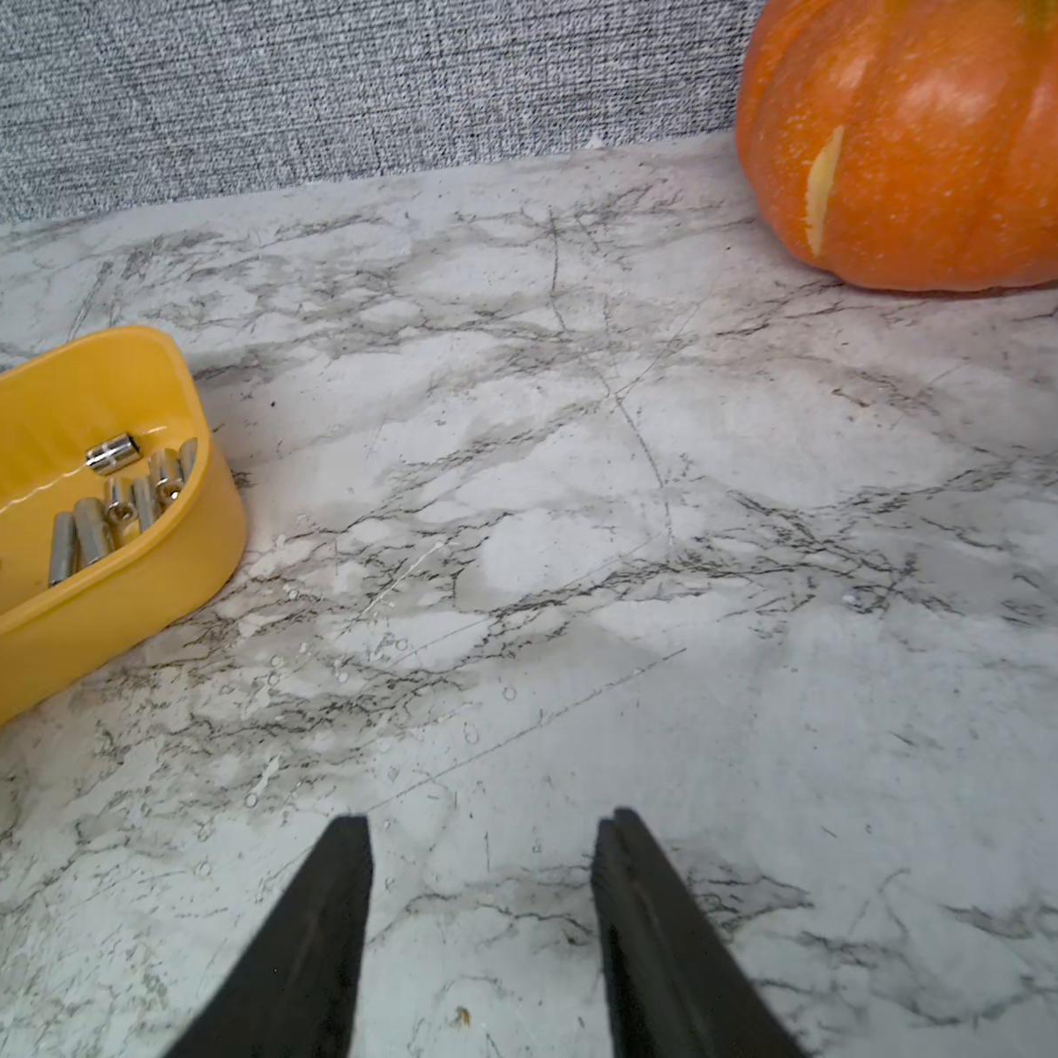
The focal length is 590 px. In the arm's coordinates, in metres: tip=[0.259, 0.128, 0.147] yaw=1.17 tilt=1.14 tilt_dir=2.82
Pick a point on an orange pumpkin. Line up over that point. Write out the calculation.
Orange pumpkin: pixel (976, 145)
Going straight down, the gripper lands at: (551, 938)
Offset right in the image ≈ 0.200 m
Offset up in the image ≈ 0.244 m
Image right, in the arm's axes = (cos(yaw), sin(yaw)) = (cos(1.17), sin(1.17)) = (0.390, 0.921)
Image up, in the arm's axes = (-sin(yaw), cos(yaw)) = (-0.921, 0.390)
Move = offset right × image right + offset up × image up = 0.200 × (0.390, 0.921) + 0.244 × (-0.921, 0.390) = (-0.147, 0.279) m
Target = tip + move = (0.259, 0.128) + (-0.147, 0.279) = (0.112, 0.407) m
Distance to move = √((-0.147)² + 0.279²) = 0.315 m
Lined up before the move (within 0.02 m)? 0.315 ≥ 0.02, so no
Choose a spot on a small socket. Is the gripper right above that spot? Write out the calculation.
Small socket: pixel (118, 450)
Going straight down, the gripper lands at: (551, 938)
Offset right in the image ≈ -0.241 m
Offset up in the image ≈ 0.226 m
Image right, in the arm's axes = (cos(yaw), sin(yaw)) = (cos(1.17), sin(1.17)) = (0.390, 0.921)
Image up, in the arm's axes = (-sin(yaw), cos(yaw)) = (-0.921, 0.390)
Move = offset right × image right + offset up × image up = -0.241 × (0.390, 0.921) + 0.226 × (-0.921, 0.390) = (-0.302, -0.134) m
Target = tip + move = (0.259, 0.128) + (-0.302, -0.134) = (-0.043, -0.006) m
Distance to move = √((-0.302)² + (-0.134)²) = 0.330 m
Lined up (within 0.02 m)? 0.330 ≥ 0.02, so no
